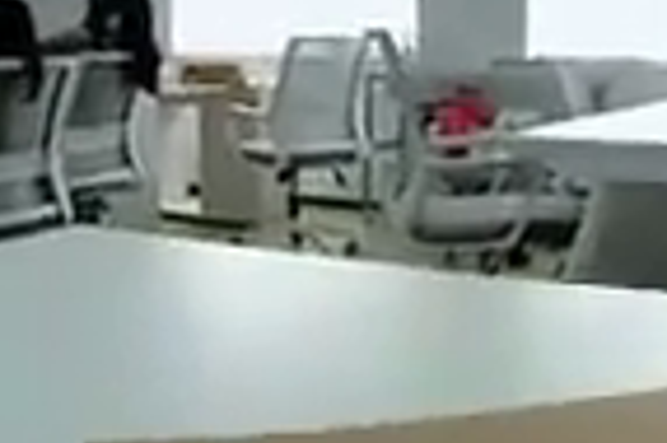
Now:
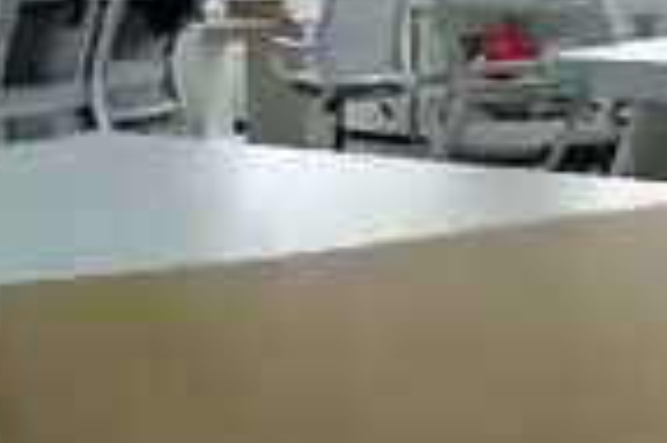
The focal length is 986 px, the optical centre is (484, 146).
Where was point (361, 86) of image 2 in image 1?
[315, 154]
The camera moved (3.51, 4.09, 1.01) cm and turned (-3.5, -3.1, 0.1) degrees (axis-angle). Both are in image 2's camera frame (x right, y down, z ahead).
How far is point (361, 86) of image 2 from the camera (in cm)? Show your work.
Same point in image 1: (315, 154)
Lens distortion: small
Corrected for the turn = (315, 154) rotated by (3.5, 3.1, -0.1) degrees = (369, 94)
Parallax in x = 369 - 361 = 8 px, too small to triangulate
Depth ≈ 392.9 cm
